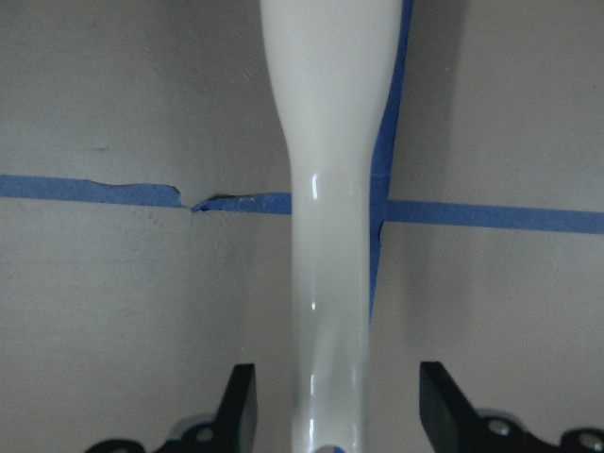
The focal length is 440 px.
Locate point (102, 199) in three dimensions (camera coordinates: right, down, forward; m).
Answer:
(-0.086, -0.012, 0.188)

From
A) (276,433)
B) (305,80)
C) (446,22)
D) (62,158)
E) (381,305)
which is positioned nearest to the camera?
(305,80)

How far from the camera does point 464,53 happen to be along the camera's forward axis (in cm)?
16.5

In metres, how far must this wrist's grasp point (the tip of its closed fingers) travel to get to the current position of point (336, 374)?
0.036

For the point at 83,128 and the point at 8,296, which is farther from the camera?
the point at 8,296

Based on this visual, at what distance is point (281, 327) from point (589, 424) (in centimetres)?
17.1

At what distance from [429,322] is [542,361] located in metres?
0.062

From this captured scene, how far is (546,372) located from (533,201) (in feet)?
0.302

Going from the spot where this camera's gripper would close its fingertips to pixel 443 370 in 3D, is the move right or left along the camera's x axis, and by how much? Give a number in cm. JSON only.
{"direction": "right", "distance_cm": 3.4}

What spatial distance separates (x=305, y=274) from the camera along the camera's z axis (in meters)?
0.126

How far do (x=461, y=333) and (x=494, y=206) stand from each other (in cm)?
6.5

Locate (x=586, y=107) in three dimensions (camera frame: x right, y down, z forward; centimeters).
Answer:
(11.1, -4.8, 17.1)

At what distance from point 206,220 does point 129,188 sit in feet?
0.113

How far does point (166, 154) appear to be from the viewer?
0.593 ft

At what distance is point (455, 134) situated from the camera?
176 millimetres

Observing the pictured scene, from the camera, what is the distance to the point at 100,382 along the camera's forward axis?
0.223 meters

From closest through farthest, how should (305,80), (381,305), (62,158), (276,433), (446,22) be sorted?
(305,80), (446,22), (62,158), (381,305), (276,433)

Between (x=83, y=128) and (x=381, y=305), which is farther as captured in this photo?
(x=381, y=305)

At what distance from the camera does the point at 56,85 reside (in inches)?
6.74

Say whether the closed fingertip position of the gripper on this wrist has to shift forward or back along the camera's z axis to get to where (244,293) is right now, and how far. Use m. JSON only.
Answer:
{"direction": "forward", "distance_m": 0.043}

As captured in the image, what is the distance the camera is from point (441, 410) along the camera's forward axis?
0.421 feet

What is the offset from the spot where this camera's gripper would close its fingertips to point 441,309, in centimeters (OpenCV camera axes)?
(5.2, -2.0, 4.5)

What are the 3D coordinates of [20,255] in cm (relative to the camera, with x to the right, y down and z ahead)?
(-12.8, 1.2, 19.8)

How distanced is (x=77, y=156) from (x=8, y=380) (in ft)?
0.428

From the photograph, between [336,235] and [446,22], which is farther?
[446,22]

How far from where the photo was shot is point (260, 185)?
0.185m

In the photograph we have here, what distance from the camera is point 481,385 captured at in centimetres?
22.1
